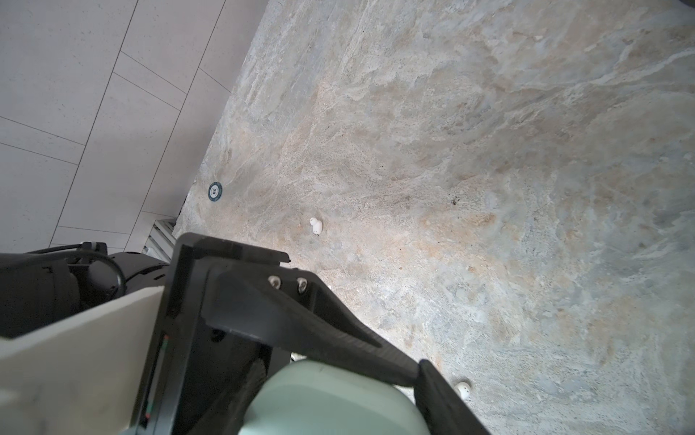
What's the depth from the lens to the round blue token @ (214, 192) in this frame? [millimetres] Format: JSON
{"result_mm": 531}
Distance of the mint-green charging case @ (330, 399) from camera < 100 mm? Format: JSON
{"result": true}
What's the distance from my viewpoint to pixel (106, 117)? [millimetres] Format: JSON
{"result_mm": 462}
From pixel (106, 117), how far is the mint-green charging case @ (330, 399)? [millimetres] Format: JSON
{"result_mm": 635}
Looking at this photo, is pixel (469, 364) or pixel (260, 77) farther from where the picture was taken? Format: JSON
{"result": "pixel (260, 77)"}
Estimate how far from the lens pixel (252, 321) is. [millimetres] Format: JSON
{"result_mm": 88}
